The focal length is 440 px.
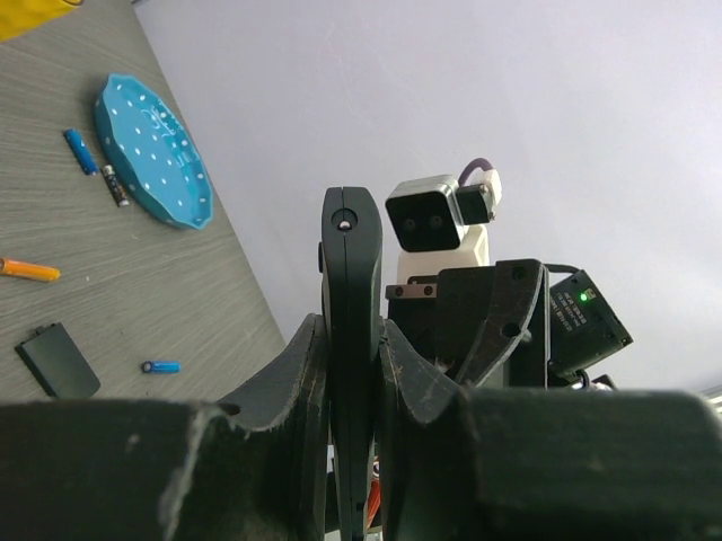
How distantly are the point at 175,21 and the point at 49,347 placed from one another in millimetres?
633

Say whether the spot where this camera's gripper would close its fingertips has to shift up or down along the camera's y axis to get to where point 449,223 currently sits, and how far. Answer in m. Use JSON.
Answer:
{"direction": "up", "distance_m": 0.048}

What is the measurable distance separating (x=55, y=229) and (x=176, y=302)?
15.1 centimetres

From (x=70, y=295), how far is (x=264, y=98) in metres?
0.50

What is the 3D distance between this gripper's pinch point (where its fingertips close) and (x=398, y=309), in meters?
0.13

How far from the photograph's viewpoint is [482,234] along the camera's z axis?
273 mm

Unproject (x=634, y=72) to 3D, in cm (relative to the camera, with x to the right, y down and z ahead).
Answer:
(43.7, -32.1, 70.1)

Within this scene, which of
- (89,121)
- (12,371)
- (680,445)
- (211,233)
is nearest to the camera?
(680,445)

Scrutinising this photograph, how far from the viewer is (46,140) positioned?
14.84 inches

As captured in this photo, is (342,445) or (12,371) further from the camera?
(12,371)

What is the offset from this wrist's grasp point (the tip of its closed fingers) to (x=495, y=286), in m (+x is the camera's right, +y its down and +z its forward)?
(0.069, -0.011, 0.069)

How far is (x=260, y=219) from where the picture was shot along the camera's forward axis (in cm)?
75.4

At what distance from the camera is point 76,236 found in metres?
0.37

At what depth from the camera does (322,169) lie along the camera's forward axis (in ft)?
2.43

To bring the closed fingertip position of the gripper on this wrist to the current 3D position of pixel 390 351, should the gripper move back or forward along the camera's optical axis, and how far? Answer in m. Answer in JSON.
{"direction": "back", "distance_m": 0.042}

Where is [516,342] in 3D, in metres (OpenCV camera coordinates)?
(0.069, 0.031, 0.197)

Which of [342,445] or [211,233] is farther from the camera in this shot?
[211,233]

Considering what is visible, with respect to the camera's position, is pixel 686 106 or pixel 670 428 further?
pixel 686 106

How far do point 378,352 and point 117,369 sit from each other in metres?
0.32

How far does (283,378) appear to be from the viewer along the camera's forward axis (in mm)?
90

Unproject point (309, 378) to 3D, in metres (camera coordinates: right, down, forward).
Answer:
(-0.011, 0.021, 0.090)

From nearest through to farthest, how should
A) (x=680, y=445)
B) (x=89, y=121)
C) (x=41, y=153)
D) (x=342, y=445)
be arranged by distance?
1. (x=680, y=445)
2. (x=342, y=445)
3. (x=41, y=153)
4. (x=89, y=121)

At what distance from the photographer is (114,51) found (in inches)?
22.21

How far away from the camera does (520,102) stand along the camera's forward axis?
2.350 feet

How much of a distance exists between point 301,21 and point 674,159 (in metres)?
0.65

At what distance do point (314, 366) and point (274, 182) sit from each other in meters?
0.69

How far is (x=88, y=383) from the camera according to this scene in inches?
12.38
